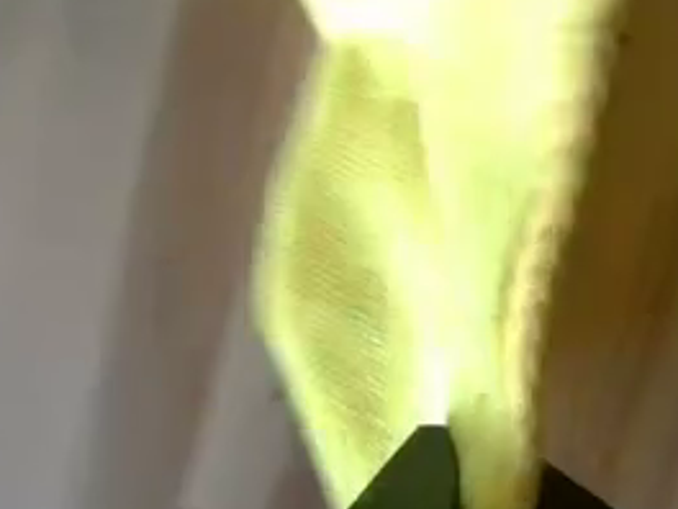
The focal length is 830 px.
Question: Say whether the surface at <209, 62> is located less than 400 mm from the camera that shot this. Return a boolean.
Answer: true

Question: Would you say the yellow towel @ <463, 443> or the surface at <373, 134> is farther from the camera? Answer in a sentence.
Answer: The surface at <373, 134> is further away.

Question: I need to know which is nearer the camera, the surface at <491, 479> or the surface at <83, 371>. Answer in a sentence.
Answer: That's the surface at <491, 479>.

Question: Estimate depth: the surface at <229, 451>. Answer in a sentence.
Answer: It's roughly 210 mm from the lens.

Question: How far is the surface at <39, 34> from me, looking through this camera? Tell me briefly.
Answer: Approximately 250 mm.

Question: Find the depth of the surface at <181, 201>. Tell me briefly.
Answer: Somewhere near 221 mm.

